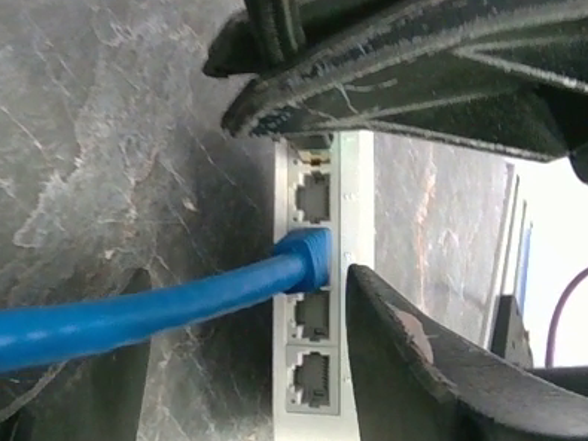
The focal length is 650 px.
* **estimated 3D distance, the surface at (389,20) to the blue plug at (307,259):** 65 mm.
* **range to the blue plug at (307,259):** 147 mm.
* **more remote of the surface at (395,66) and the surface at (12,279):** The surface at (12,279).
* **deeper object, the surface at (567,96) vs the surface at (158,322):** The surface at (567,96).
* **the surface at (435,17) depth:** 94 mm.
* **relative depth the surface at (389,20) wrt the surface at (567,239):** -617 mm.
